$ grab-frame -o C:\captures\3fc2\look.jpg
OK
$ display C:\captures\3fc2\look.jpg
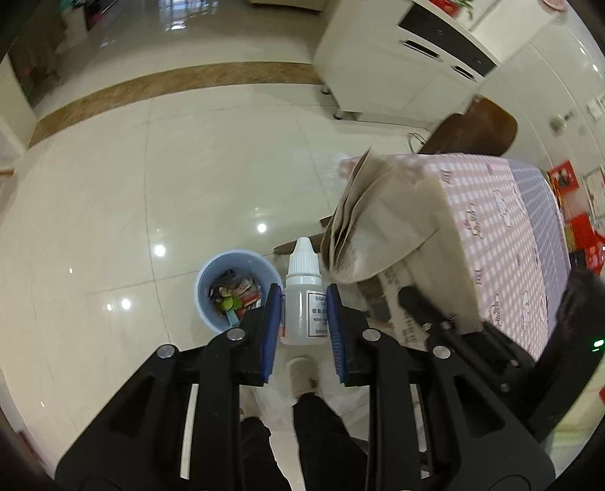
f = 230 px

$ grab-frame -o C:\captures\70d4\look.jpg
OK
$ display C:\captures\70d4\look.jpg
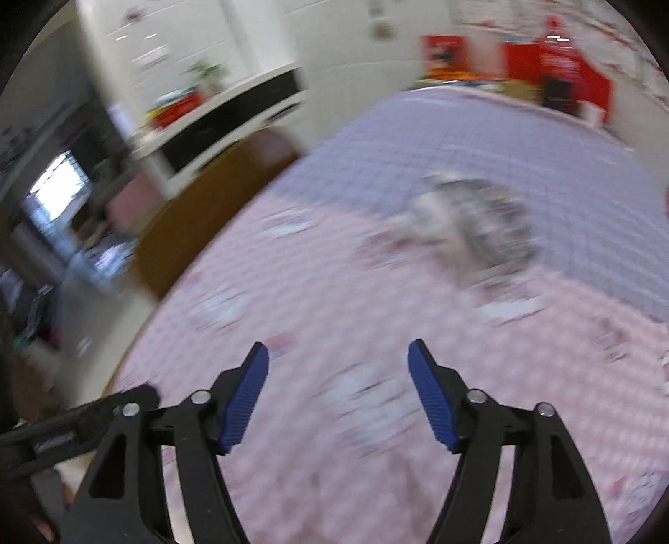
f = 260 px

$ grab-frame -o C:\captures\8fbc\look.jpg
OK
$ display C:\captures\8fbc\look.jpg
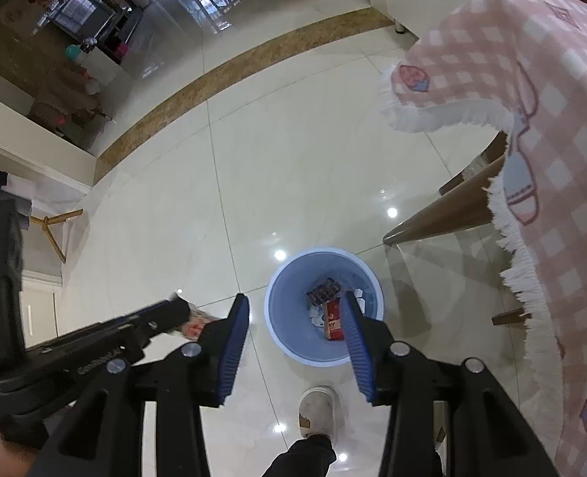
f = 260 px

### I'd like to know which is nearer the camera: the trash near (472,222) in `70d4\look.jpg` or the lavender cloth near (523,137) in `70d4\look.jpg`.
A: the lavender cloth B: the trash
B: the trash

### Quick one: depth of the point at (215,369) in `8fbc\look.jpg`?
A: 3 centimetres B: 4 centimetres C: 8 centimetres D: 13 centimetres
C: 8 centimetres

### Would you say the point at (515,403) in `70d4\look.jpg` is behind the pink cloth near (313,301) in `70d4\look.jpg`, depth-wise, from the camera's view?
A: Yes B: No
B: No

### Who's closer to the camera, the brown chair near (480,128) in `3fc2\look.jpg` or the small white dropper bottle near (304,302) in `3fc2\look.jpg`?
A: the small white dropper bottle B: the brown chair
A: the small white dropper bottle

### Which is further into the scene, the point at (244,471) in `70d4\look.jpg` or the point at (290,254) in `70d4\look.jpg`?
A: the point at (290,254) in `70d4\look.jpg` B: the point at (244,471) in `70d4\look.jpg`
A: the point at (290,254) in `70d4\look.jpg`

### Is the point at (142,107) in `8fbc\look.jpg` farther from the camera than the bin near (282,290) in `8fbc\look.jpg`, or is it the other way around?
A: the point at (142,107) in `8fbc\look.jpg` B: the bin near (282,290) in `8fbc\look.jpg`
A: the point at (142,107) in `8fbc\look.jpg`

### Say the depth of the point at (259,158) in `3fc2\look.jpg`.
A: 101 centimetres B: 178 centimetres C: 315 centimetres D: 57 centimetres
A: 101 centimetres

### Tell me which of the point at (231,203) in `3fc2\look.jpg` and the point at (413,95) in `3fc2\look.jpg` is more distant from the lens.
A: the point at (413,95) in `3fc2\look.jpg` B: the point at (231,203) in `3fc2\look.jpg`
A: the point at (413,95) in `3fc2\look.jpg`

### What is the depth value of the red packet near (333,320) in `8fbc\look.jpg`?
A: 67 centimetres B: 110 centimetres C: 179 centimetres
A: 67 centimetres

